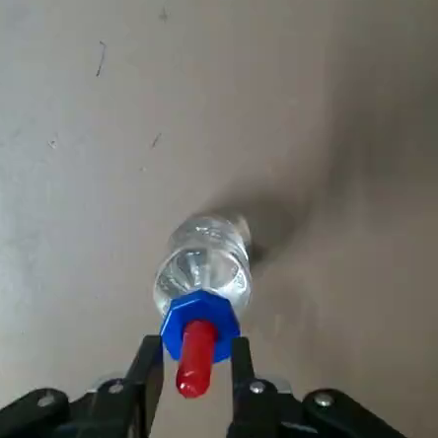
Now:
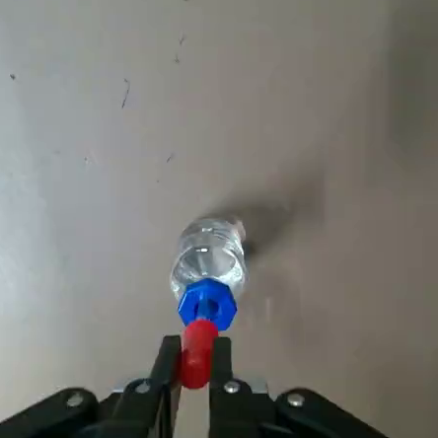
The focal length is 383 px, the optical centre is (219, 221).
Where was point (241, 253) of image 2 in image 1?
[245, 257]
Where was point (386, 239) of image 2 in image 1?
[418, 243]
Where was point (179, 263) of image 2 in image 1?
[166, 268]
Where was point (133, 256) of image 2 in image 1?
[113, 261]
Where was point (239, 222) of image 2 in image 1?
[242, 221]
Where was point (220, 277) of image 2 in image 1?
[218, 289]
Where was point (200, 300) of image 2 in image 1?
[192, 318]
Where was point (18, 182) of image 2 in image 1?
out of view
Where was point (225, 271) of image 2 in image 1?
[225, 281]
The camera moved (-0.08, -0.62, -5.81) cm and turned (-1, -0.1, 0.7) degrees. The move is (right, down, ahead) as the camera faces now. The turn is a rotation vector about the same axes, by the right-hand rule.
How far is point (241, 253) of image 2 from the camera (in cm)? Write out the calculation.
In image 1: (245, 257)
Lens distortion: small
Corrected for the turn = (245, 257) rotated by (1, 0.1, -0.7) degrees = (246, 250)
Shift in x = 246 - 241 = 5 px, too small to triangulate
Estimated depth ~ 29.7 cm
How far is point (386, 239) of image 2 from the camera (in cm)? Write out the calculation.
In image 1: (418, 243)
Lens distortion: small
Corrected for the turn = (418, 243) rotated by (1, 0.1, -0.7) degrees = (419, 234)
Shift in x = 419 - 386 = 33 px
Pixels from centre = 419 - 219 = 200 px
Depth = (focal length * move right - pixels from centre * move ahead) / shift = (383 * (-0.08) - 200 * (-5.81)) / 33 = (-30.64 - (-1162)) / 33 = 1131.36 / 33 = 34.3 cm
